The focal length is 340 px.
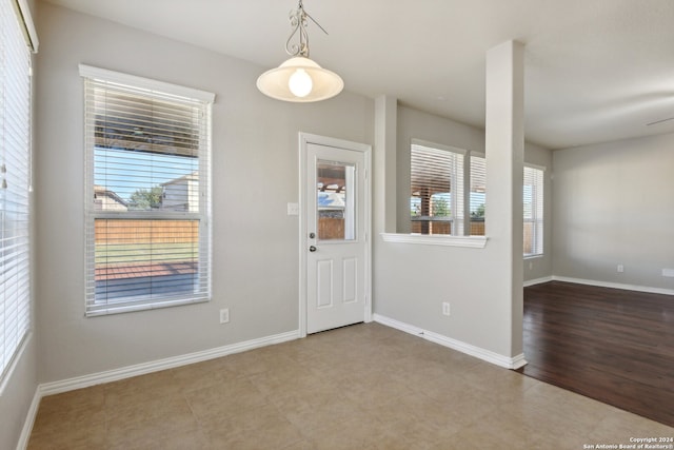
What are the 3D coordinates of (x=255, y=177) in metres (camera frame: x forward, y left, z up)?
(3.23, 0.77, 0.44)

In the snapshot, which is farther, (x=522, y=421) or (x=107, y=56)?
(x=107, y=56)

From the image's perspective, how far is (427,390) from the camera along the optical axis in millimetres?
2451

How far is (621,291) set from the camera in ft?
19.4

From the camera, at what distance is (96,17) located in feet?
8.23

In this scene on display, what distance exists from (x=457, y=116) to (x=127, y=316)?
4.59 meters

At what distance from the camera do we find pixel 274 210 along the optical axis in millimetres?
3354

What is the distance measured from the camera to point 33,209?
2.23 metres

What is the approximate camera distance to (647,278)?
5.90 metres

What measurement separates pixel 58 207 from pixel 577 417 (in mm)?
3663

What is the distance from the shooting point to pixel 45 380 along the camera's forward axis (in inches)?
92.4

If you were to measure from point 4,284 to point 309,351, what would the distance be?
2.23 m

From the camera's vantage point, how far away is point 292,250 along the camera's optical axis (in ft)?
11.4

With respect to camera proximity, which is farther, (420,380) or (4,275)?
(420,380)

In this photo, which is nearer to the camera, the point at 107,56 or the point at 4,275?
the point at 4,275

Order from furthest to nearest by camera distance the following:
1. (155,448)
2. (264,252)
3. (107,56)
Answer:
1. (264,252)
2. (107,56)
3. (155,448)

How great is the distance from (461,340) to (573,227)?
16.8 ft

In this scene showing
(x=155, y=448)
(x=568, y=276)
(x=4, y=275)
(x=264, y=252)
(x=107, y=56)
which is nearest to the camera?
(x=4, y=275)

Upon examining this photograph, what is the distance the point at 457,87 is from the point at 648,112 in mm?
2908

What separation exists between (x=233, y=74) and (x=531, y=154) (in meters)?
5.79

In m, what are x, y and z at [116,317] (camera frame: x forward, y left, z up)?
(2.60, 1.67, -0.70)

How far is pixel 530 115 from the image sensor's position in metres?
4.82

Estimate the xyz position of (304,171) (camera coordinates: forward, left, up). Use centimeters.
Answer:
(354, 33, 55)
